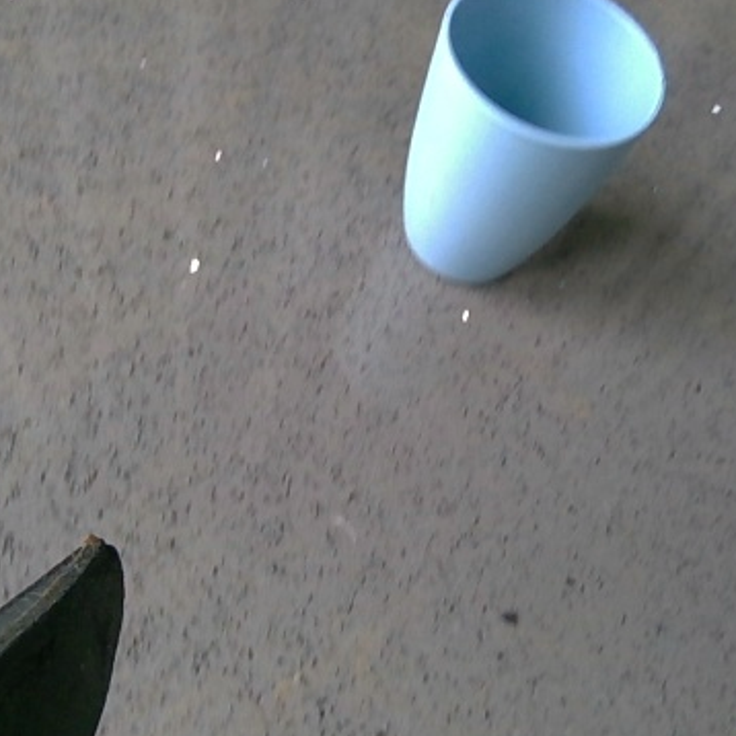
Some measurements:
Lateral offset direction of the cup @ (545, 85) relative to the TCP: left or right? Right
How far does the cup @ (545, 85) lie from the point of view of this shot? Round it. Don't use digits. Thirty-one centimetres
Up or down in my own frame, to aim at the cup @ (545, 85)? Up
